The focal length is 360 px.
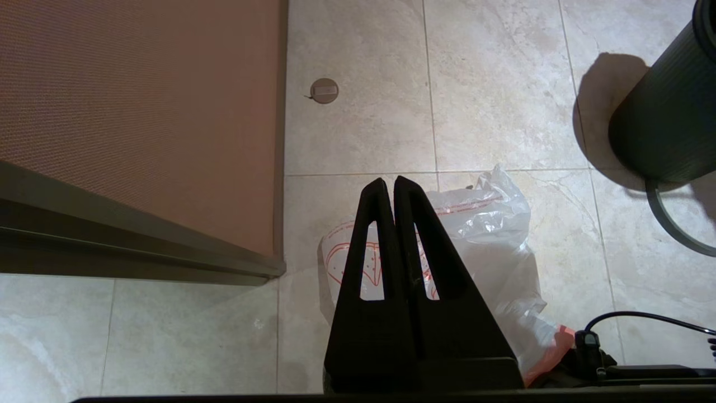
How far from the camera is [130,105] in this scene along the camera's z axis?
0.775 feet

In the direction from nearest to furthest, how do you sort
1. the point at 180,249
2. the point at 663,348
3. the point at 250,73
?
1. the point at 180,249
2. the point at 250,73
3. the point at 663,348

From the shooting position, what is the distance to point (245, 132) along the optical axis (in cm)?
47.3

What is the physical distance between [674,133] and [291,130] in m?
0.652

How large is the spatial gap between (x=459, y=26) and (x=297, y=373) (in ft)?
2.523

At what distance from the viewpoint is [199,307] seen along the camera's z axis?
0.632 m

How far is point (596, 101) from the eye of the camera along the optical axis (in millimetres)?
743

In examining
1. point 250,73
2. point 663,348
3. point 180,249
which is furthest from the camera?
point 663,348

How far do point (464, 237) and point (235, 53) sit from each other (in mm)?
418

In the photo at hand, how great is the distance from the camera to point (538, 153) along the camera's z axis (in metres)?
0.715

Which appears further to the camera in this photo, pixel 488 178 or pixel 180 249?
pixel 488 178

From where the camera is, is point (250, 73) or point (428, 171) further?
point (428, 171)

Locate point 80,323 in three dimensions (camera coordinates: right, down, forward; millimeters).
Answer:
(-470, 198, 620)

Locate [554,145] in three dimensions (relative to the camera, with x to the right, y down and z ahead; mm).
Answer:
(396, -124, 719)

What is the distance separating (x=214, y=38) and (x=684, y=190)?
86.0 centimetres

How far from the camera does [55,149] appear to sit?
0.580 ft

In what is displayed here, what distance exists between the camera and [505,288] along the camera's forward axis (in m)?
0.581

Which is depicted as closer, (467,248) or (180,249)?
(180,249)

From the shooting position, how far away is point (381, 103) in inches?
29.14

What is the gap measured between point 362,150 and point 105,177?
1.758 feet

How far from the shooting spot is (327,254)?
571 mm

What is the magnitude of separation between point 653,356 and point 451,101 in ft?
1.929

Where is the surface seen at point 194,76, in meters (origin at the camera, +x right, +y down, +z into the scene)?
(-0.147, -0.121, 0.333)
